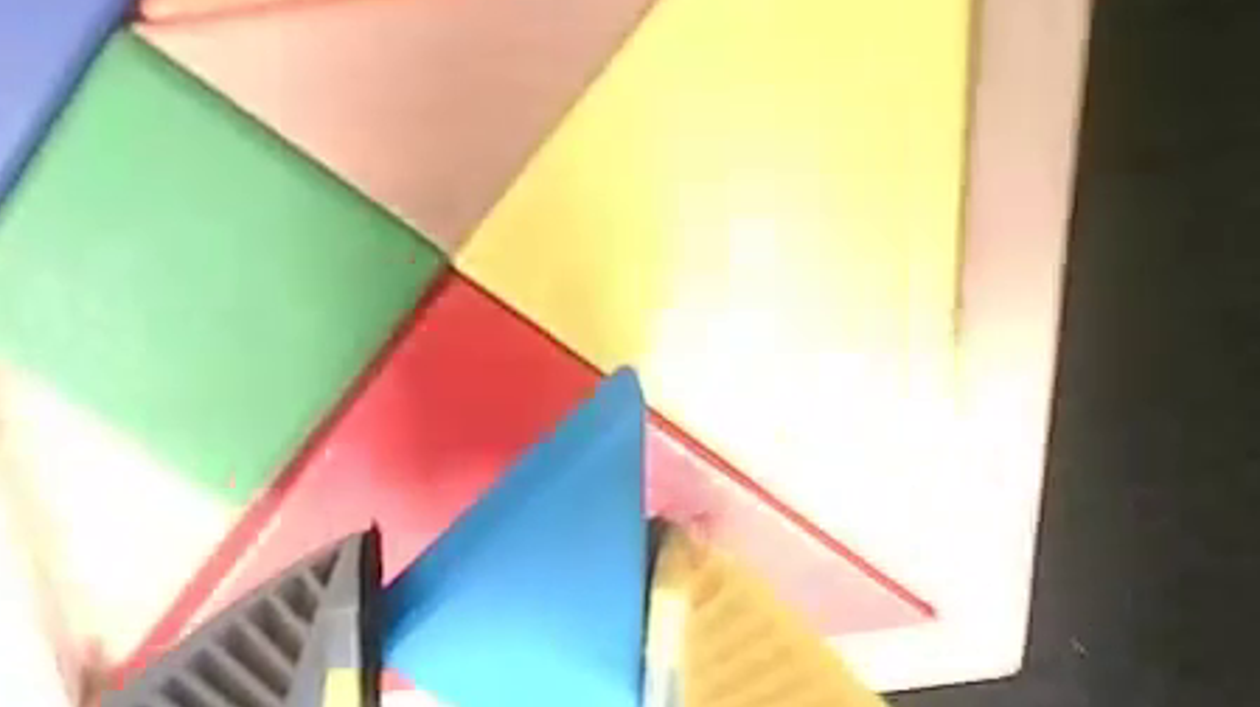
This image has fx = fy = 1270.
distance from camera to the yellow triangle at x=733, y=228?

12.8 centimeters

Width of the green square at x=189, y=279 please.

3.8 centimeters

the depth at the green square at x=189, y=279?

12.9 centimeters

